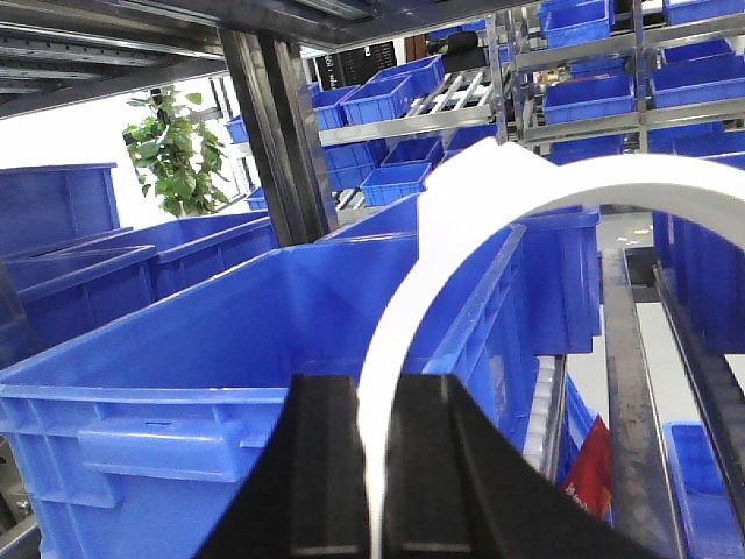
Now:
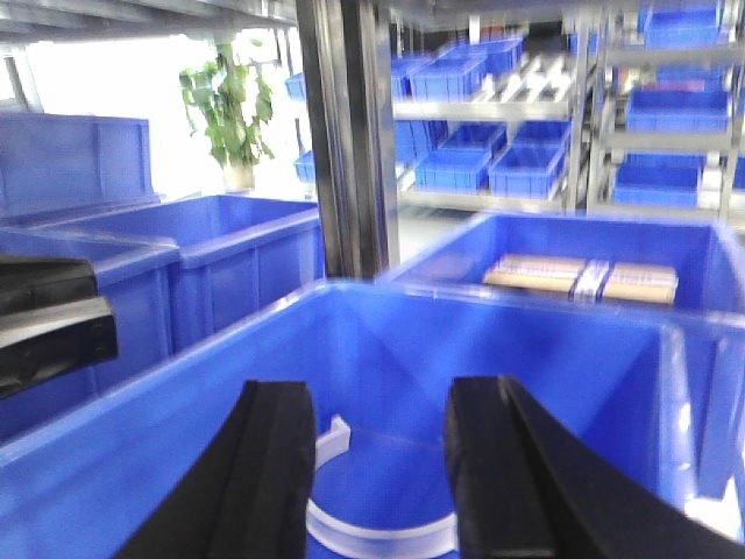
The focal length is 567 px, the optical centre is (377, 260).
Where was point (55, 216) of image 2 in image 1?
[37, 256]
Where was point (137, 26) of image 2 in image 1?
[87, 82]
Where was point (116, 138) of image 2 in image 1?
[82, 182]
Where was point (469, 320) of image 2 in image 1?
[386, 253]
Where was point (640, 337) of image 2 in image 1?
[503, 236]
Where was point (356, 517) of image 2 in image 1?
hidden
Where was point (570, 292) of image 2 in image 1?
hidden
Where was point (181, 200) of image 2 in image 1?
[149, 227]
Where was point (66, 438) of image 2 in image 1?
[103, 338]
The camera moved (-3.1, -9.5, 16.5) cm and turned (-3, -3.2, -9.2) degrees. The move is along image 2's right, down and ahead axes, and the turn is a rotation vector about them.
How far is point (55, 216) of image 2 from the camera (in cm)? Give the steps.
Match in image 1: (37, 256)
Lens distortion: small
Without the rotation = (37, 256) rotated by (3, 3.2, 9.2) degrees = (84, 177)
Disparity in y = 177 - 216 = -39 px
Pixels from centre = 177 - 260 = -83 px
Depth = (focal length * move down - pixels from centre * move ahead) / disparity = (567 * (-9.5) - (-83) * 16.5) / (-39) = (-5386.5 - (-1369.5)) / (-39) = -4017 / (-39) = 103.0 cm
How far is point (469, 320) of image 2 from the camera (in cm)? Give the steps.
Match in image 1: (386, 253)
Lens distortion: small
Without the rotation = (386, 253) rotated by (3, 3.2, 9.2) degrees = (421, 227)
Disparity in y = 227 - 320 = -93 px
Pixels from centre = 227 - 260 = -33 px
Depth = (focal length * move down - pixels from centre * move ahead) / disparity = (567 * (-9.5) - (-33) * 16.5) / (-93) = (-5386.5 - (-544.5)) / (-93) = -4842 / (-93) = 52.1 cm
